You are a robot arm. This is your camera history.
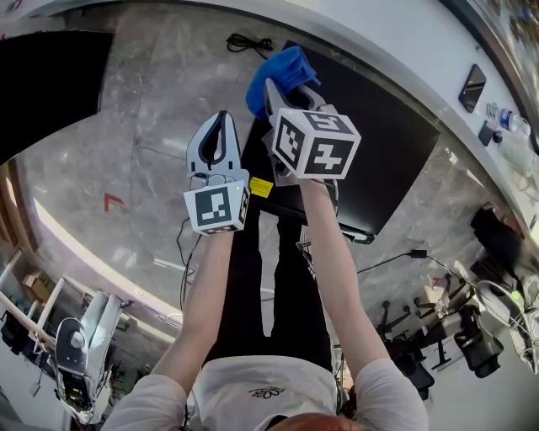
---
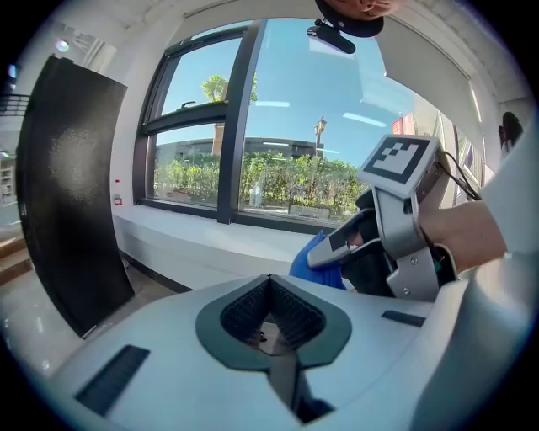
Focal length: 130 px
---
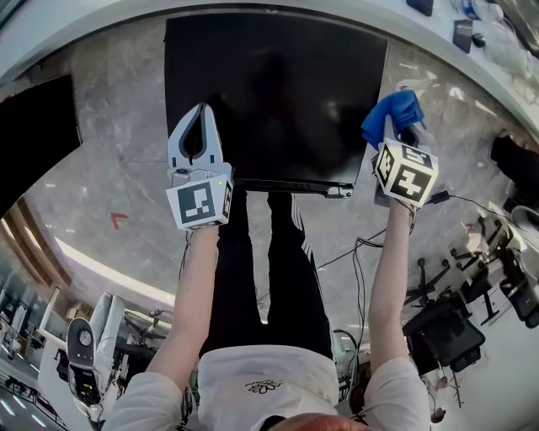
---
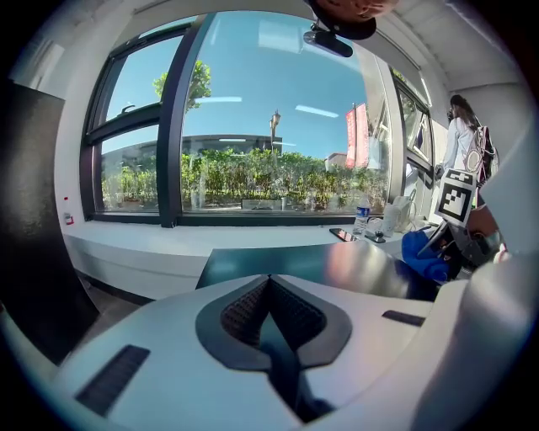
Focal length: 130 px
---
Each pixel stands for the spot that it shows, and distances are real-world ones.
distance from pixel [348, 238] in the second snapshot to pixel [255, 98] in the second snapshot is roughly 37.0 in
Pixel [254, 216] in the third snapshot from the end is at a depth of 28.6 in.
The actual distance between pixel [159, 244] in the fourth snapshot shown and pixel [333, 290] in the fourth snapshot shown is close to 24.0 in.
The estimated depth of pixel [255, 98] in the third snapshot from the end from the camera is 25.4 in.
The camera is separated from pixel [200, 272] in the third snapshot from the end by 19.4 in.
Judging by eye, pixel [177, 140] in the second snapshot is 30.6 in from the camera.
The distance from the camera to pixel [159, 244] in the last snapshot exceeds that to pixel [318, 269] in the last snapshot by 8.2 in.
